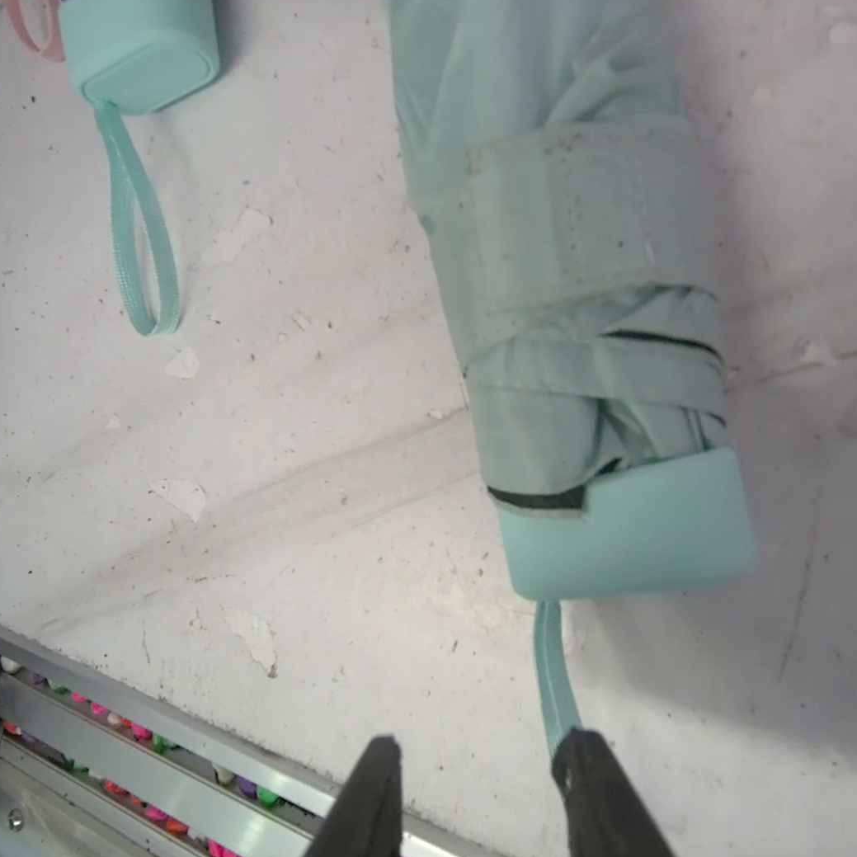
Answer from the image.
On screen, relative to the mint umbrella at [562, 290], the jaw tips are lower.
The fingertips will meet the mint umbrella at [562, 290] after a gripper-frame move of 0.015 m to the right, 0.066 m up and 0.047 m forward.
